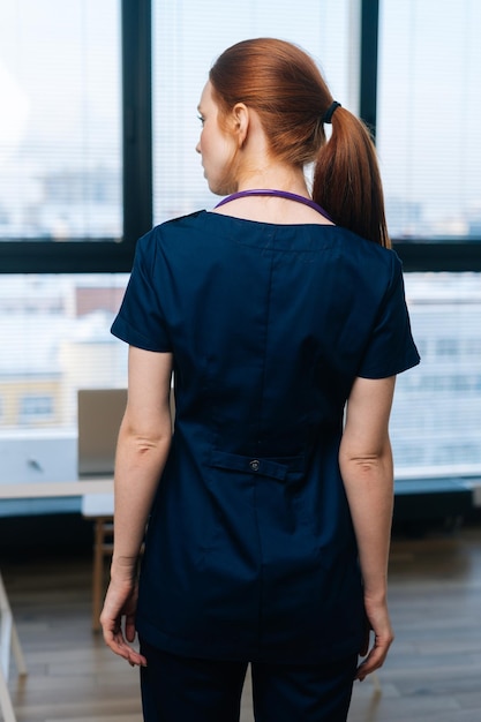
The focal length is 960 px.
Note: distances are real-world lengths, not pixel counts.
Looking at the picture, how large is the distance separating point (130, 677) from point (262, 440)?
181 cm

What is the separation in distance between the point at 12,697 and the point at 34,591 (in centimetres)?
80

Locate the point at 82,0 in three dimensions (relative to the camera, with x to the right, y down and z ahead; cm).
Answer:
(-61, -138, 366)

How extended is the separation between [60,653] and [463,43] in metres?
2.92

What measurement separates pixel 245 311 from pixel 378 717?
5.79 feet

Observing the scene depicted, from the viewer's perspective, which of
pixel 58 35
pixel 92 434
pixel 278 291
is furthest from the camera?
pixel 58 35

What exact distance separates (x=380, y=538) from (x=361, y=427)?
177mm

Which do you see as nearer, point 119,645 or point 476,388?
point 119,645

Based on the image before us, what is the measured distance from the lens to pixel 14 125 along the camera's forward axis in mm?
3664

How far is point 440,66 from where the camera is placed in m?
4.05

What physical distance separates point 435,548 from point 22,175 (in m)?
2.27

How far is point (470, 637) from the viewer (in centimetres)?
318

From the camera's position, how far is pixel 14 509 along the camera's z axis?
3.79 meters

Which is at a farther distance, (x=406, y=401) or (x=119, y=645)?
(x=406, y=401)

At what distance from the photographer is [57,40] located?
3650mm

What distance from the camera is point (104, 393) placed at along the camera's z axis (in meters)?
3.07

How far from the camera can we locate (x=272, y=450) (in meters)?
1.30

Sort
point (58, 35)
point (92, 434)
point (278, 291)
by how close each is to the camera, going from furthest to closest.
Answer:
point (58, 35) > point (92, 434) > point (278, 291)

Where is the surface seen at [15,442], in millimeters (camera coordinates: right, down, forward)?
(-865, 313, 3676)

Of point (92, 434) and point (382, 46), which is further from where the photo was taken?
point (382, 46)

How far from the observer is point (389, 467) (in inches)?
54.6

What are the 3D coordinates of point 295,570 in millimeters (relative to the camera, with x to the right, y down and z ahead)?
(76, 287, 1312)

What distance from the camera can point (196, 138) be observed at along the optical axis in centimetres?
384
